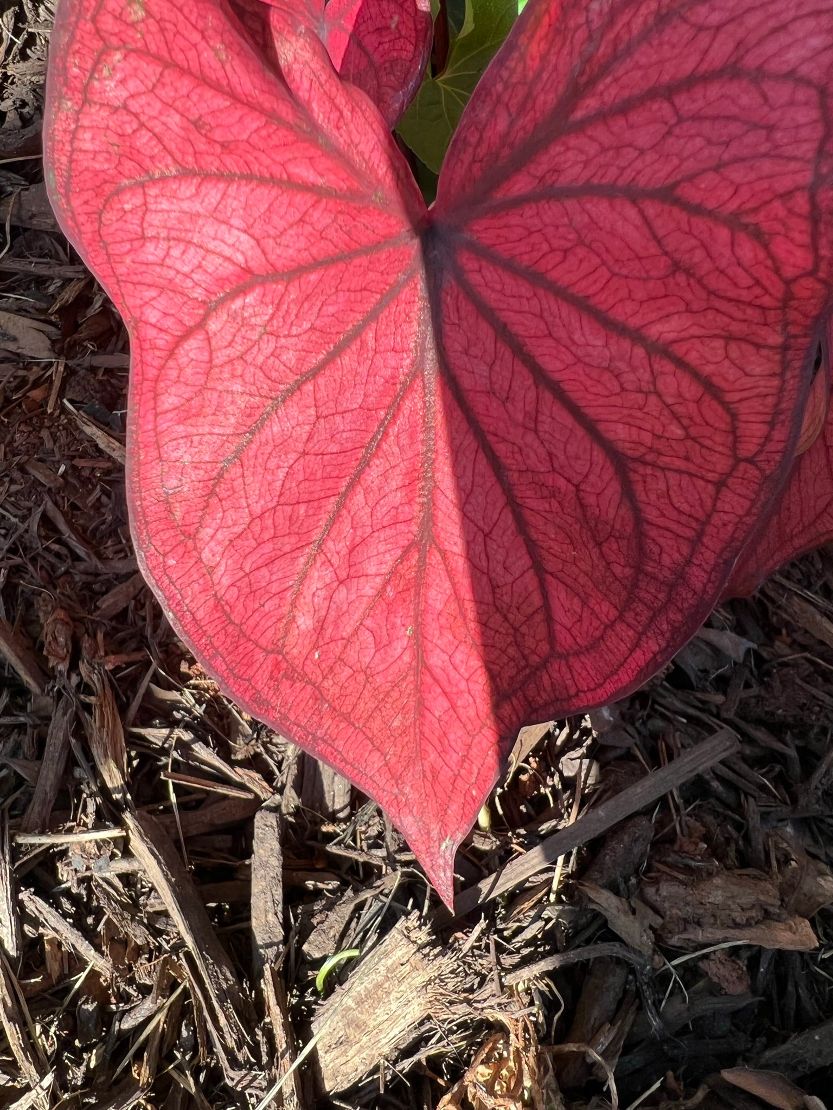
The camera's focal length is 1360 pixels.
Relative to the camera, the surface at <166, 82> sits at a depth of 25.6cm.
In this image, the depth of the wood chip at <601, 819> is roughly 36.9cm.
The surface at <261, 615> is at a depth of 28.5cm.
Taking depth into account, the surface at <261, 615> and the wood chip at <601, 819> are 13.2cm apart.
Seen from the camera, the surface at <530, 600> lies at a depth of 28.2cm.
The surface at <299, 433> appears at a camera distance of 27.8cm.
